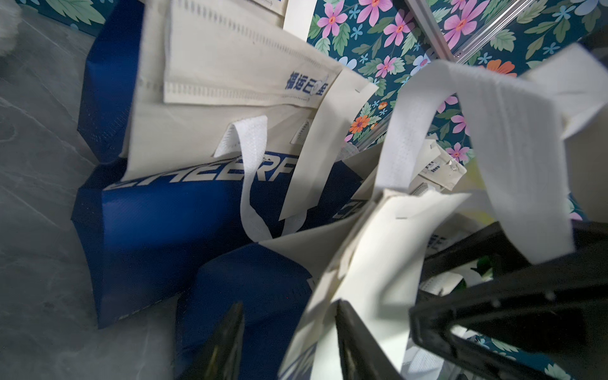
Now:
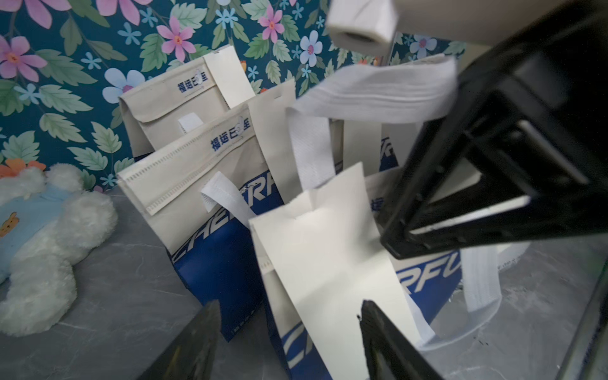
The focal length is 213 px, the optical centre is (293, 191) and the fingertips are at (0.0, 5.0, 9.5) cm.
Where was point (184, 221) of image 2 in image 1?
[181, 147]
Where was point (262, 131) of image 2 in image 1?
[324, 112]
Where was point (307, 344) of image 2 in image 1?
out of view
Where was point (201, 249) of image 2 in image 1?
[157, 193]
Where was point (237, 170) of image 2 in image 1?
[271, 132]
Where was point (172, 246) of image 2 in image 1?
[137, 170]
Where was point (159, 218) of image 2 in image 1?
[162, 116]
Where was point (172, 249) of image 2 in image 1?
[132, 173]
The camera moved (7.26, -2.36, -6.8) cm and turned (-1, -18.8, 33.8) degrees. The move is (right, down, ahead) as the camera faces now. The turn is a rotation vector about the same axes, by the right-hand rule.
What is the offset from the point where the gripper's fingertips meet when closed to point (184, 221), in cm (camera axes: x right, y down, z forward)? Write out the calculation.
In image 1: (181, 147)
Lens distortion: small
Without the rotation = (181, 147) rotated by (1, 18.8, -33.8) degrees = (250, 192)
Disparity in x = 250 − 184 = 66 px
Pixels from centre = 250 − 293 = -43 px
Depth = (focal length × move right − pixels from centre × move ahead) / disparity = (213 × 7.26 − (-43) × (-6.8)) / 66 = (1546.38 − 292.4) / 66 = 1253.98 / 66 = 19.0 cm
Right of the camera ≈ -9.7 cm
Down from the camera ≈ 2.5 cm
From the fingertips = (right, down, depth) − fingertips = (-9.7, 2.5, 19.0) − (0.0, 5.0, 9.5) = (-9.7, -2.5, 9.5) cm
If I closed now, would that point be between the fingertips? no
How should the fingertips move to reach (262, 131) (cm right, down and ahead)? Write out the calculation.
In image 1: (324, 112)
Lens distortion: small
Without the rotation = (324, 112) rotated by (1, 18.8, -33.8) degrees = (341, 77)
Disparity in x = 341 − 262 = 79 px
Pixels from centre = 341 − 293 = 48 px
Depth = (focal length × move right − pixels from centre × move ahead) / disparity = (213 × 7.26 − 48 × (-6.8)) / 79 = (1546.38 − (-326.4)) / 79 = 1872.78 / 79 = 23.7 cm
Right of the camera ≈ -3.5 cm
Down from the camera ≈ -6.2 cm
From the fingertips = (right, down, depth) − fingertips = (-3.5, -6.2, 23.7) − (0.0, 5.0, 9.5) = (-3.5, -11.2, 14.2) cm
If I closed now, would that point be between the fingertips? no
